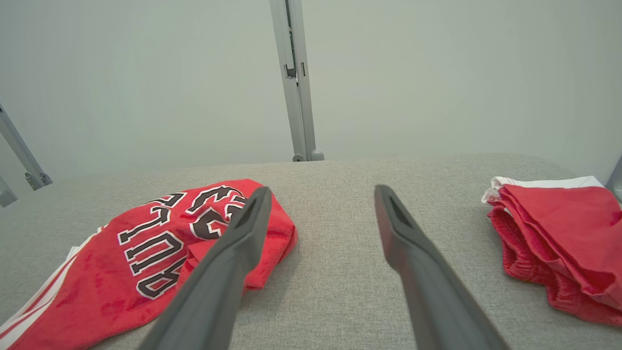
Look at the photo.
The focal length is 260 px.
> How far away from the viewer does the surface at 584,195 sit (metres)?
I'd estimate 0.26 m.
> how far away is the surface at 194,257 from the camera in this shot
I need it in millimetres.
It's 234 mm away.
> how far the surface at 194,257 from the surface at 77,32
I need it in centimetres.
~85 cm
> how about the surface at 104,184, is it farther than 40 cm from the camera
yes
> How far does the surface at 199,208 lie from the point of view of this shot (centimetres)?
Roughly 26 cm from the viewpoint.
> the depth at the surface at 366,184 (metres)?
Estimated at 0.40 m.
